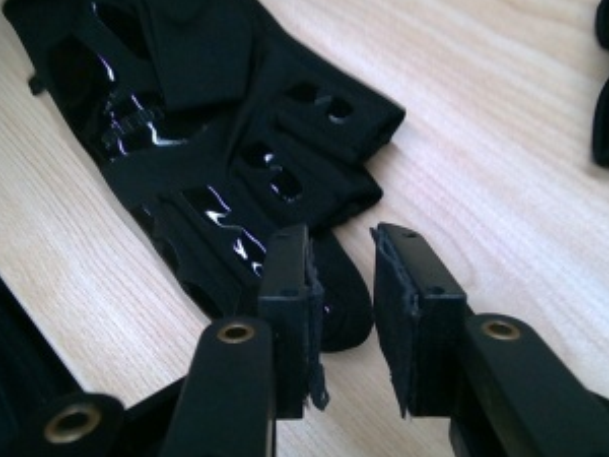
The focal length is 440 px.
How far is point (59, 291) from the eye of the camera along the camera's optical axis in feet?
0.54

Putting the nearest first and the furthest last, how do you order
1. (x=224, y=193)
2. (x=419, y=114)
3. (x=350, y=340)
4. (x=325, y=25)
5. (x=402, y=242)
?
(x=402, y=242) → (x=350, y=340) → (x=224, y=193) → (x=419, y=114) → (x=325, y=25)

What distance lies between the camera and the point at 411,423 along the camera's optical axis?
0.442 feet

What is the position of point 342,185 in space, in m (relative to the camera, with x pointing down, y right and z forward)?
(-0.014, 0.013, 0.149)

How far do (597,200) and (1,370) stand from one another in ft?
0.80

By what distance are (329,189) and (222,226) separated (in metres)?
0.04

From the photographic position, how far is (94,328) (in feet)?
0.51

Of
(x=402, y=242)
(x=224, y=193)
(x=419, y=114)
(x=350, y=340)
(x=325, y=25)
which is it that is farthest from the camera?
(x=325, y=25)

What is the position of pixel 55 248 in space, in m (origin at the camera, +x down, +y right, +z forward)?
(0.008, -0.096, 0.170)

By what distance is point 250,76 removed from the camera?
17.3 centimetres

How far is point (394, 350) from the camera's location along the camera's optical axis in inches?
3.38

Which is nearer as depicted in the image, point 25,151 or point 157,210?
point 157,210

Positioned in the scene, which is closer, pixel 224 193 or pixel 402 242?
pixel 402 242

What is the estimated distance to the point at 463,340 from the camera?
7.0cm

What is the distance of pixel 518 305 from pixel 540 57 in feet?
0.34

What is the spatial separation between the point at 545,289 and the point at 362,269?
6.1 cm

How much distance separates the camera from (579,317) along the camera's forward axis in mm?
141

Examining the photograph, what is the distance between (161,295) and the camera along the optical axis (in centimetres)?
15.8

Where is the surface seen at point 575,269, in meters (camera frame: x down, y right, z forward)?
(0.014, 0.091, 0.147)

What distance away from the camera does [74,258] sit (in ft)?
0.55

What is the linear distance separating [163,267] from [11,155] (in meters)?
0.09

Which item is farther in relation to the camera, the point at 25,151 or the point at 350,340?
the point at 25,151

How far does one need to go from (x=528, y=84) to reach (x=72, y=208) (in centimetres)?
18.9
